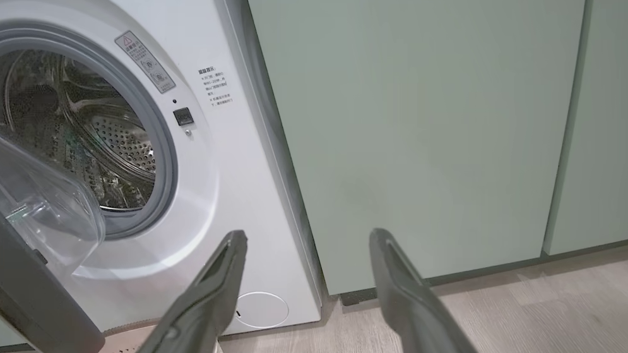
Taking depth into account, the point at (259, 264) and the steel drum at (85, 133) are 53.5 centimetres apart.
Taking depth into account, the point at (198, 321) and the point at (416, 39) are 44.1 centimetres apart.
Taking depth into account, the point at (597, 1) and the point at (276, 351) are 77.1 centimetres apart.
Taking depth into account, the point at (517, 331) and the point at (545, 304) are 9.5 centimetres apart.
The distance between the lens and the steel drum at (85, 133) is 71.9 centimetres.
